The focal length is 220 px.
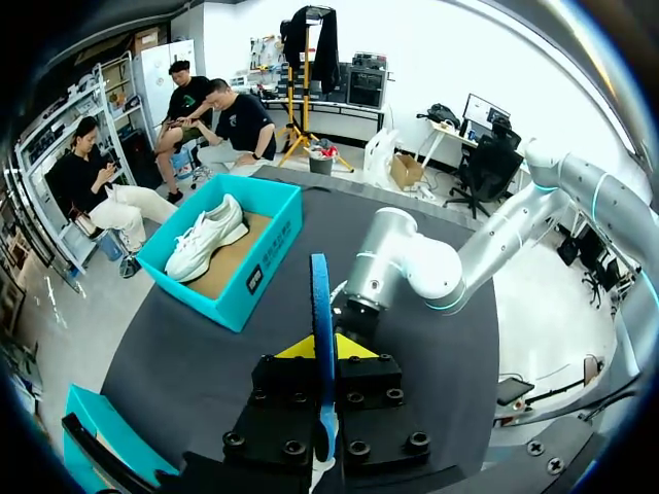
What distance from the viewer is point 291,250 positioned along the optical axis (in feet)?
1.944

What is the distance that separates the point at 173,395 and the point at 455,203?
2.738m

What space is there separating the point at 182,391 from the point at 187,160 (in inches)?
111.73

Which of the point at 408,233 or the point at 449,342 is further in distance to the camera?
the point at 449,342

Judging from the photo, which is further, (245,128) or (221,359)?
(245,128)

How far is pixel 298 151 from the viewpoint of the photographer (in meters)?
2.482

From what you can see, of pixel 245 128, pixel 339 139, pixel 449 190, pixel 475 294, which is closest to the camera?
pixel 475 294

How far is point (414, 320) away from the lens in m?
0.476

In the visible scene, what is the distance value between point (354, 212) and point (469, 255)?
0.423m

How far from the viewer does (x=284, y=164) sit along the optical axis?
238.2 cm

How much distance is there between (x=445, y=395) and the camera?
0.353 meters

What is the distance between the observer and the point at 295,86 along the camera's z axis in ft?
6.374

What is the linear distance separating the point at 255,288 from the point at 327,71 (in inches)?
76.67

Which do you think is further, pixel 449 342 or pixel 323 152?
pixel 323 152

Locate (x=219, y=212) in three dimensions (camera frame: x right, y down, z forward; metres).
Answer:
(-0.309, -0.114, 0.563)

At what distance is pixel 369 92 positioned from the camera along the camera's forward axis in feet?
6.025

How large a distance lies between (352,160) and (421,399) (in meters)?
2.669

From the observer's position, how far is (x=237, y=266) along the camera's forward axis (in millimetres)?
544

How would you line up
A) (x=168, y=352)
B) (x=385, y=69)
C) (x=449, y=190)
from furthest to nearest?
(x=449, y=190), (x=385, y=69), (x=168, y=352)

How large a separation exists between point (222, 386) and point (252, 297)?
0.699ft

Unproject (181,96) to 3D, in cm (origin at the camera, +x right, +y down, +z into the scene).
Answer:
(-140.9, -150.8, 132.4)

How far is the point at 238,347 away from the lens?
0.412m

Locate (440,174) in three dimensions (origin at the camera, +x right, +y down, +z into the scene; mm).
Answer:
(1563, -1084, 2602)
